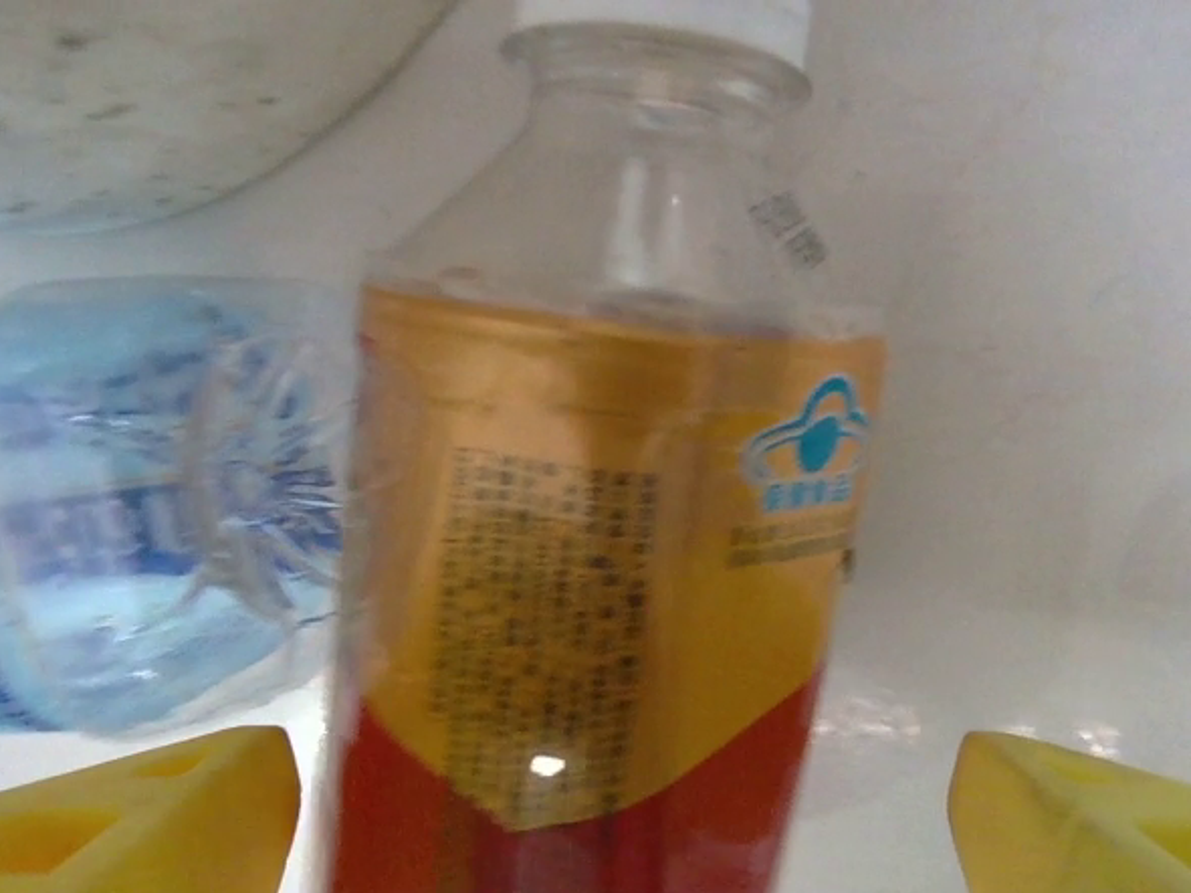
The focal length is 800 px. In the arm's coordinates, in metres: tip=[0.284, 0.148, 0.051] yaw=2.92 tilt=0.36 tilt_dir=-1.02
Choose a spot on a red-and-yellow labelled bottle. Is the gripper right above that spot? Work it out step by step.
Red-and-yellow labelled bottle: pixel (598, 669)
Spot straight below the gripper: (625, 768)
Error right in the picture ≈ 0.003 m
Error up in the picture ≈ 0.023 m
Picture right, in the arm's axes = (cos(yaw), sin(yaw)) = (cos(2.92), sin(2.92)) = (-0.976, 0.220)
Picture up, in the arm's axes = (-sin(yaw), cos(yaw)) = (-0.220, -0.976)
Move = error right × picture right + error up × picture up = 0.003 × (-0.976, 0.220) + 0.023 × (-0.220, -0.976) = (-0.008, -0.022) m
Target = tip + move = (0.284, 0.148) + (-0.008, -0.022) = (0.276, 0.126) m
Length of the move = √((-0.008)² + (-0.022)²) = 0.023 m
Lined up (within 0.02 m)? 0.023 ≥ 0.02, so no
